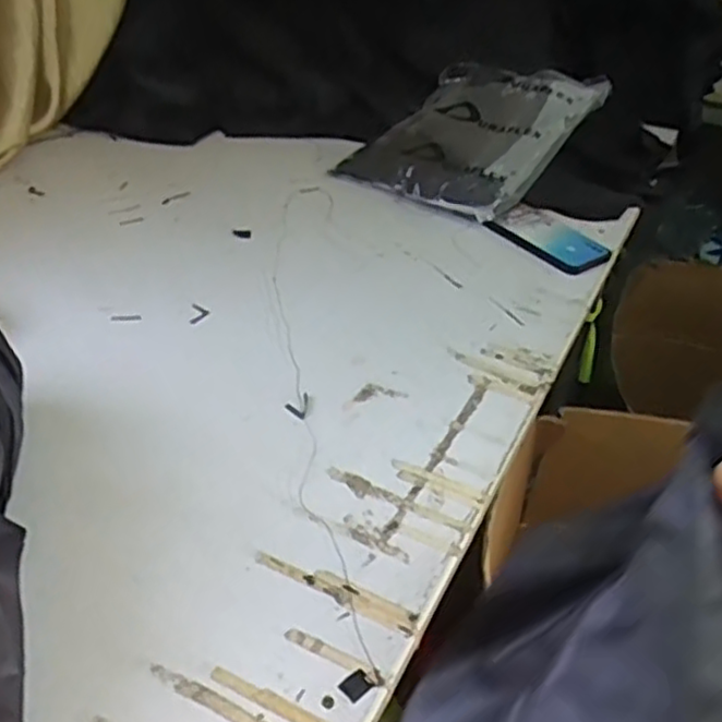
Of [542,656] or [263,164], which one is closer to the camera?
[542,656]

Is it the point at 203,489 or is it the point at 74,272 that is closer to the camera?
the point at 203,489

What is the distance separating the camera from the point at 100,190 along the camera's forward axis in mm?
978

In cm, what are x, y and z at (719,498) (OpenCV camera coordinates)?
(15.4, 5.9, 32.3)

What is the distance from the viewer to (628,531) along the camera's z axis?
335 mm

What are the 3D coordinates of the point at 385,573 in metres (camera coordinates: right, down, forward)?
(0.018, 0.155, 0.549)

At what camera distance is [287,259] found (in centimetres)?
86.5

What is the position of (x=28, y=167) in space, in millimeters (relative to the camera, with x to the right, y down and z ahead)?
(-449, -262, 1018)

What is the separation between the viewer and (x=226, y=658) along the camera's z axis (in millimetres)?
490

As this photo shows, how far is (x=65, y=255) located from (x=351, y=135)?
0.504m

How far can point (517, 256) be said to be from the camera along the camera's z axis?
0.922 m

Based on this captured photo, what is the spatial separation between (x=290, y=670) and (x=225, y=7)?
3.423ft

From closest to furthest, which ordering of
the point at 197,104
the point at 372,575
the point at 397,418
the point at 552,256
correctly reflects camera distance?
1. the point at 372,575
2. the point at 397,418
3. the point at 552,256
4. the point at 197,104

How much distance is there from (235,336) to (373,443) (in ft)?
0.652

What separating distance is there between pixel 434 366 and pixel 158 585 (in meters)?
0.336

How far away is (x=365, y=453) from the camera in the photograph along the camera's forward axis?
2.104ft

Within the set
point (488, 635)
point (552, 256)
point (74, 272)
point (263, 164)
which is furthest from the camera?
point (263, 164)

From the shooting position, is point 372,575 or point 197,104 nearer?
point 372,575

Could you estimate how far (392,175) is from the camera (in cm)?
100.7

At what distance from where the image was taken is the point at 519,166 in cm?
94.4

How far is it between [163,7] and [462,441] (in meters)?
0.894

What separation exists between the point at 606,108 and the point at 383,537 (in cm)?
84.0

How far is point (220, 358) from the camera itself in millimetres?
732
